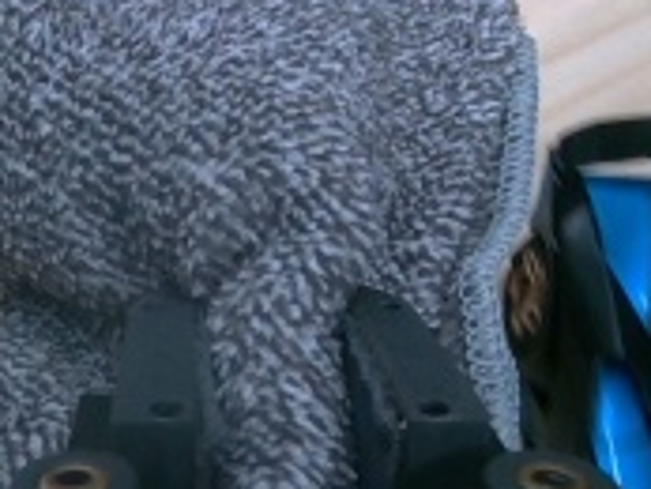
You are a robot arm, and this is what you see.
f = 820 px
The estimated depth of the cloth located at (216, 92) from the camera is 89 millimetres.
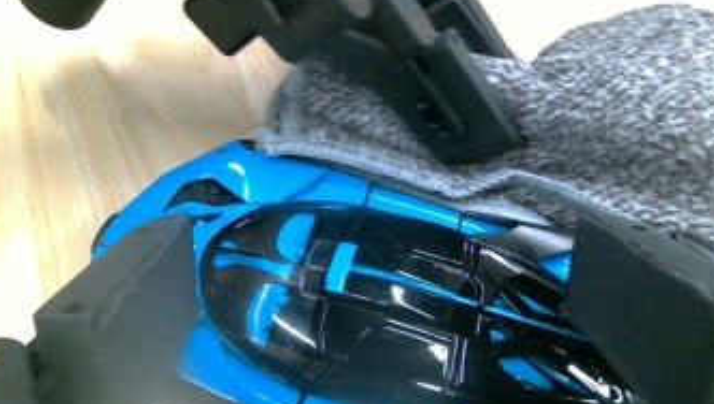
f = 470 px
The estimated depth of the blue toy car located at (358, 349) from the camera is 92 millimetres.
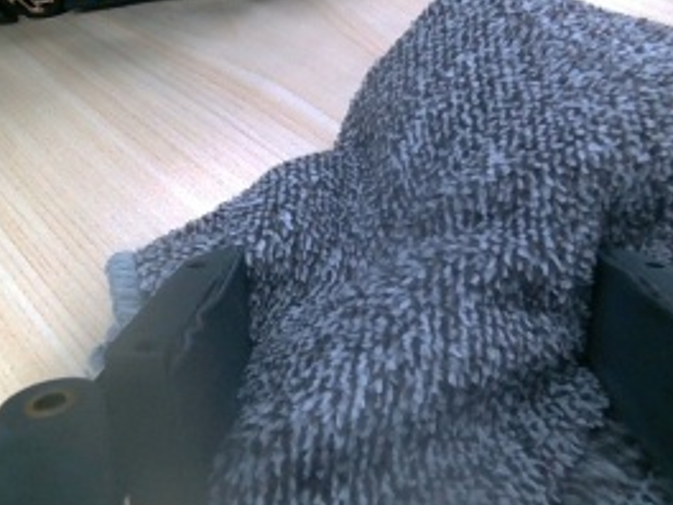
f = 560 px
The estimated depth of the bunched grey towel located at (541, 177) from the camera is 84 millimetres.
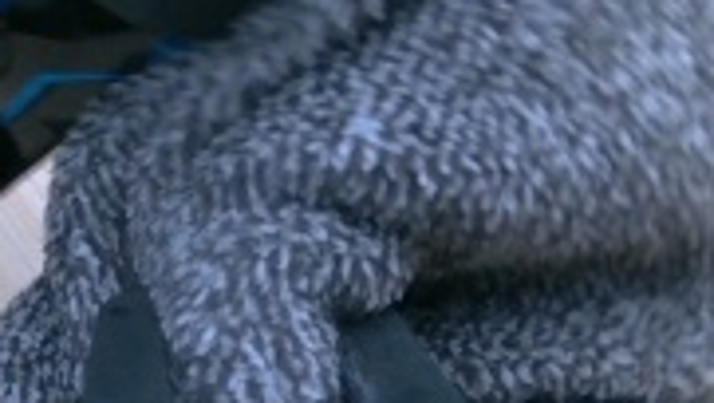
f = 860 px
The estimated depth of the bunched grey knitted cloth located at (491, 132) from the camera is 93 millimetres.
